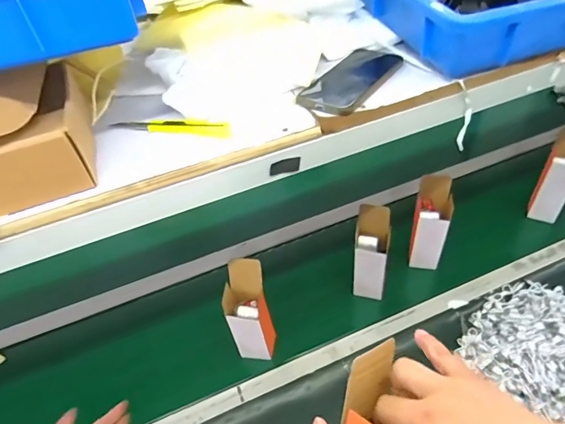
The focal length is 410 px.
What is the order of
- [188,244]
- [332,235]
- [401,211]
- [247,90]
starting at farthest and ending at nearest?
[188,244], [332,235], [401,211], [247,90]

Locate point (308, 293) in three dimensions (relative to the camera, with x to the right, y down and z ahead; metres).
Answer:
(0.076, 0.231, 1.162)

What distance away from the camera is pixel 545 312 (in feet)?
2.644

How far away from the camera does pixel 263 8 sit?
1.889ft

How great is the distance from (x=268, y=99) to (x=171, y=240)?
0.822m

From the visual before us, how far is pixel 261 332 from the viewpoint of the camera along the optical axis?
2.510 feet

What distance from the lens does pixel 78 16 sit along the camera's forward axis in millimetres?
345

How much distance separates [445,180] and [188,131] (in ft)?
1.879

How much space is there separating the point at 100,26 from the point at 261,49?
0.249 m

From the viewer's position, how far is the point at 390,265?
1.031 meters

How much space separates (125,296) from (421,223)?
0.824m

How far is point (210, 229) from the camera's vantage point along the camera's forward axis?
1307mm

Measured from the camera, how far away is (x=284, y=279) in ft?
3.791

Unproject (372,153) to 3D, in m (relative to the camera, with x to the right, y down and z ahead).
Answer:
(0.278, -0.178, 1.251)

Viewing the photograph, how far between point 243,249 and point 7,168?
0.706m

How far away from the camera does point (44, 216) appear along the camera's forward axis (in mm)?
424

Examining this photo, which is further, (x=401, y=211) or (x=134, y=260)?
(x=134, y=260)

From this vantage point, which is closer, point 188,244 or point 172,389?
point 172,389

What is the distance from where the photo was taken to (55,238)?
18.16 inches

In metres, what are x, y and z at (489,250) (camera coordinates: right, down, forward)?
(0.557, 0.105, 1.075)

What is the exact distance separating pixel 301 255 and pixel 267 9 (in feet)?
2.246

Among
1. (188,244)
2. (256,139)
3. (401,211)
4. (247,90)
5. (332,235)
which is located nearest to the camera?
(256,139)
